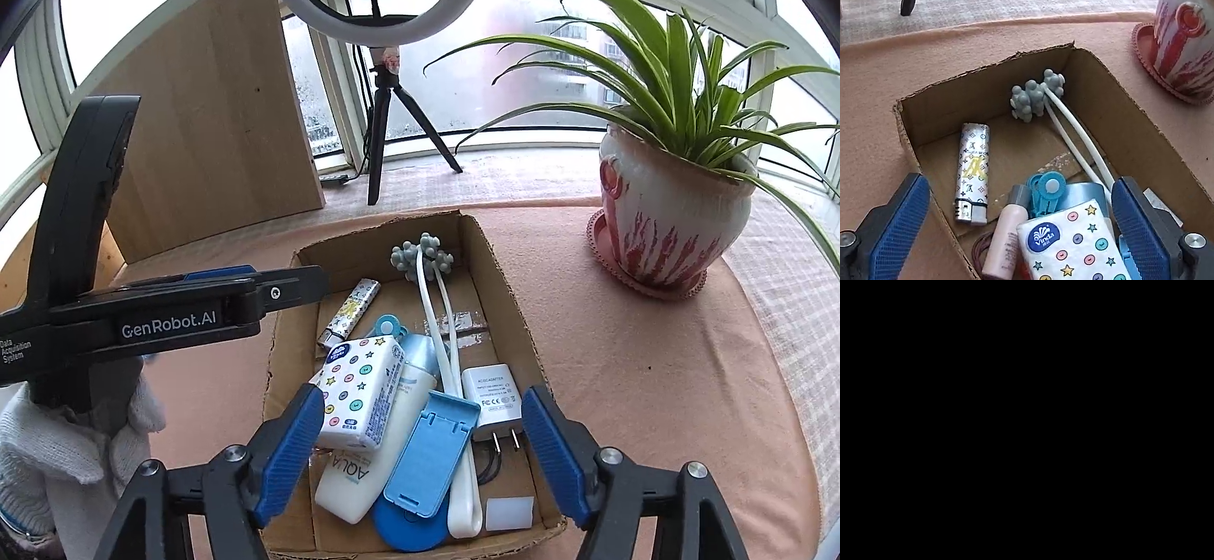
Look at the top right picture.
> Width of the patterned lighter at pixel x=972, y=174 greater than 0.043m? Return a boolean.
false
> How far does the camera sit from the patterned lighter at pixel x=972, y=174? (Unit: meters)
approximately 0.210m
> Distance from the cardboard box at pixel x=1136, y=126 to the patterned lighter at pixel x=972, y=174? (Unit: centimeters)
approximately 13.6cm
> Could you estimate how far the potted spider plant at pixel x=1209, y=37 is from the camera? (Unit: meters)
approximately 0.263m
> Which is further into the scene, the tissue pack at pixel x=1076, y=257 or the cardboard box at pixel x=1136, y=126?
the cardboard box
